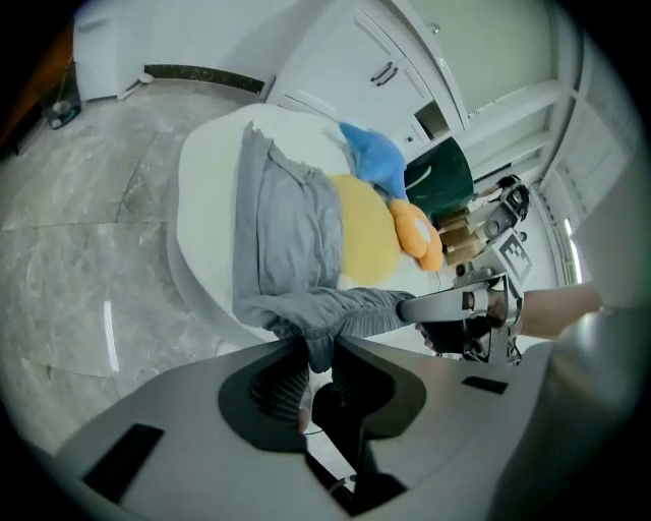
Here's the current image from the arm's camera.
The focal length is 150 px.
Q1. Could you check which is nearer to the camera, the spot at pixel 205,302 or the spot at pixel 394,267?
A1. spot at pixel 205,302

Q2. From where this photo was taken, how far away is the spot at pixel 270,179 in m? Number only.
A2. 0.245

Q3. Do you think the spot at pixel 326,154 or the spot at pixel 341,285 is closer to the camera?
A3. spot at pixel 341,285

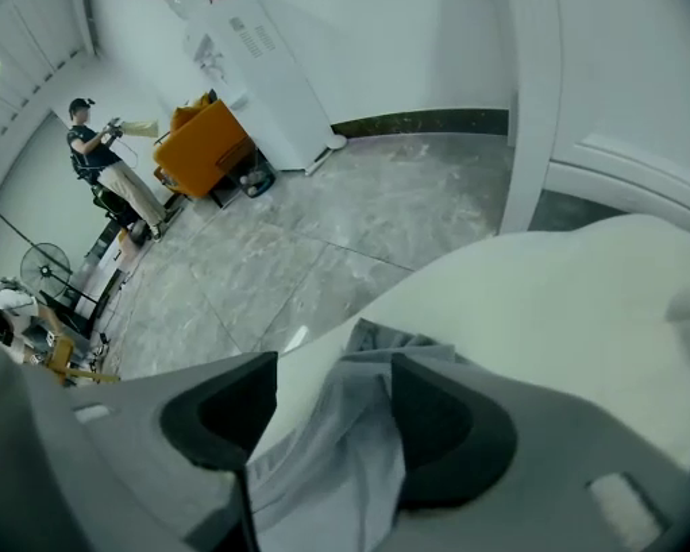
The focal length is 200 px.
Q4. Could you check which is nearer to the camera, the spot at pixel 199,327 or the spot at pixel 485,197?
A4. spot at pixel 485,197

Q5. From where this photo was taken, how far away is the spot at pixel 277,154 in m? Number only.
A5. 0.902

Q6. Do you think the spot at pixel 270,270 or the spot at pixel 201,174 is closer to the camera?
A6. spot at pixel 270,270

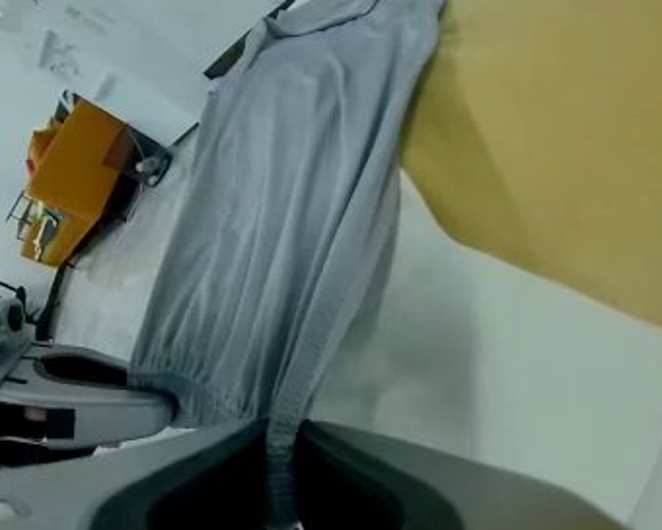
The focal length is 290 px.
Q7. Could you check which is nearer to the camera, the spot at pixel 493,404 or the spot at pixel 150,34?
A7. spot at pixel 493,404

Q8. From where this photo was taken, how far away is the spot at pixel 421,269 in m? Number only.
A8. 0.154

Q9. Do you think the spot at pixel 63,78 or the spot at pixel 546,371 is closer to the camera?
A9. spot at pixel 546,371

